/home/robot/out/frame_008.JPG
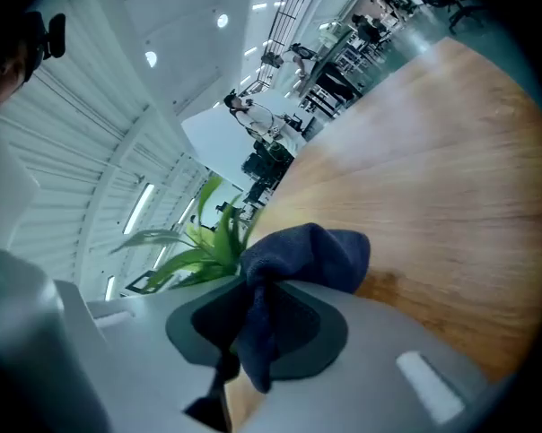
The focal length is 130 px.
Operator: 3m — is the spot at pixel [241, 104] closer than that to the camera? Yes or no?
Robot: Yes
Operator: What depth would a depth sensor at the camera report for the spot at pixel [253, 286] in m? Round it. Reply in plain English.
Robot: From the look of it, the spot at pixel [253, 286] is 0.09m from the camera.
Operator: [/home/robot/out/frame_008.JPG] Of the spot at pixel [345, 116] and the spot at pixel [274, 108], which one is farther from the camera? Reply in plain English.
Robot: From the camera's viewpoint, the farther of the spot at pixel [274, 108] and the spot at pixel [345, 116] is the spot at pixel [274, 108].
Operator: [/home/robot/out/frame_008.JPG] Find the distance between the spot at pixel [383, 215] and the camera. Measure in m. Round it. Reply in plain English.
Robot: The camera sees the spot at pixel [383, 215] at a depth of 0.16m.
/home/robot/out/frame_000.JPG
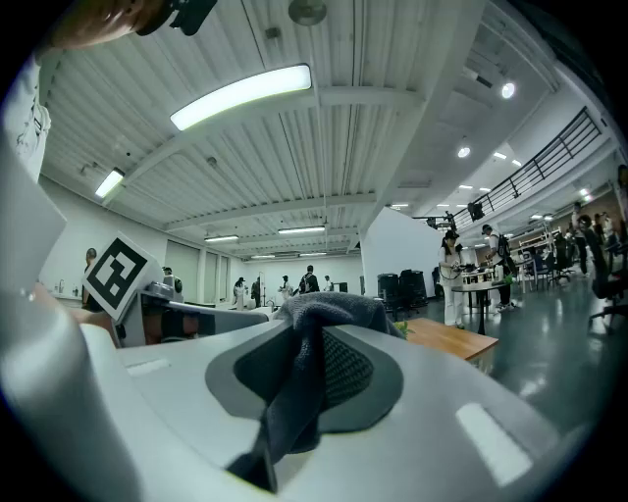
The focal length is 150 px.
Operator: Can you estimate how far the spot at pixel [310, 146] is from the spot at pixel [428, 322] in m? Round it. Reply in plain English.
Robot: Measured point to point, the spot at pixel [428, 322] and the spot at pixel [310, 146] are 2.54m apart.
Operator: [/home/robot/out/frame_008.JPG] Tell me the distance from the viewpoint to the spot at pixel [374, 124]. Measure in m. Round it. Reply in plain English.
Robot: From the look of it, the spot at pixel [374, 124] is 0.27m from the camera.
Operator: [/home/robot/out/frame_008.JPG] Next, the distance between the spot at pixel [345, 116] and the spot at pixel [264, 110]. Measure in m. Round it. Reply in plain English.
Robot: A straight line from the spot at pixel [345, 116] to the spot at pixel [264, 110] would be 1.58m long.
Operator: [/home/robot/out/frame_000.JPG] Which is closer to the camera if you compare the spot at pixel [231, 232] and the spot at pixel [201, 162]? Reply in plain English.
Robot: Between the spot at pixel [231, 232] and the spot at pixel [201, 162], the one more in the foreground is the spot at pixel [201, 162].
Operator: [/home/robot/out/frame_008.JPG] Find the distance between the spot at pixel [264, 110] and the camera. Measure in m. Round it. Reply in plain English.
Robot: Along the camera's viewing axis, the spot at pixel [264, 110] is 1.59m out.
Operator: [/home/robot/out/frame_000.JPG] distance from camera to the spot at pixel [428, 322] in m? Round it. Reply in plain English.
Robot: Looking through the camera, the spot at pixel [428, 322] is about 1.25m away.
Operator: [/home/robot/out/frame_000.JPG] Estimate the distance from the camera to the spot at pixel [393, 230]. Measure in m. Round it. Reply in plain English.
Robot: The camera depth at the spot at pixel [393, 230] is 4.68m.
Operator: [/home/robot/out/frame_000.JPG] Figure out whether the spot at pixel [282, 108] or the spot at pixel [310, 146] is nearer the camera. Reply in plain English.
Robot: Of the spot at pixel [310, 146] and the spot at pixel [282, 108], the shallower in depth is the spot at pixel [282, 108].
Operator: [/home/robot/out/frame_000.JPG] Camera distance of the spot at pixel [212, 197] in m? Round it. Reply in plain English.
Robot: Along the camera's viewing axis, the spot at pixel [212, 197] is 2.64m out.
